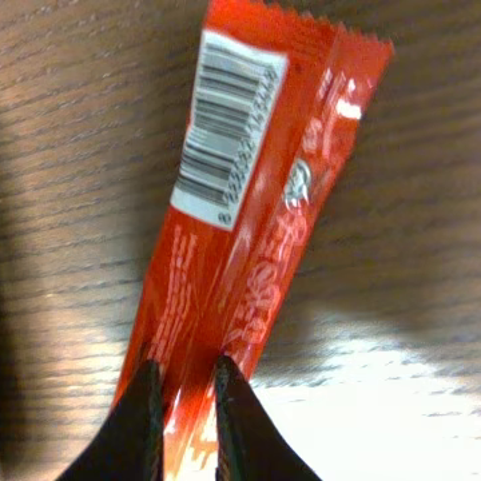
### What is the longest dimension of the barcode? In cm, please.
~3.3 centimetres

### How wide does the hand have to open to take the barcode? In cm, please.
~1.5 centimetres

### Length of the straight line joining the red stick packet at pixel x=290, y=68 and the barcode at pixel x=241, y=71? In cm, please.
~0.9 centimetres

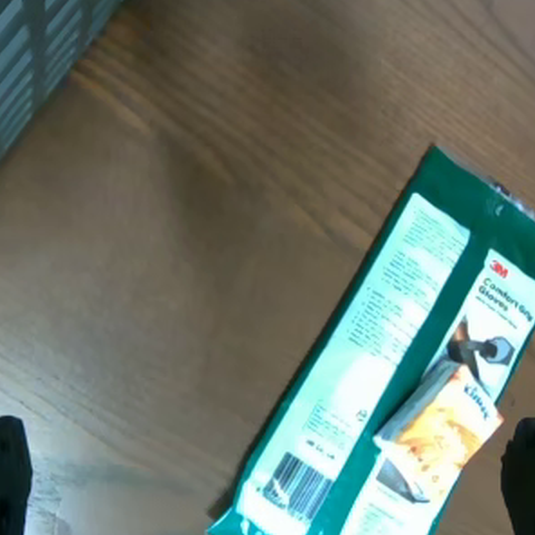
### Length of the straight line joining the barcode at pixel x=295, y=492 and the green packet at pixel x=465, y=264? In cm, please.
~19.2 centimetres

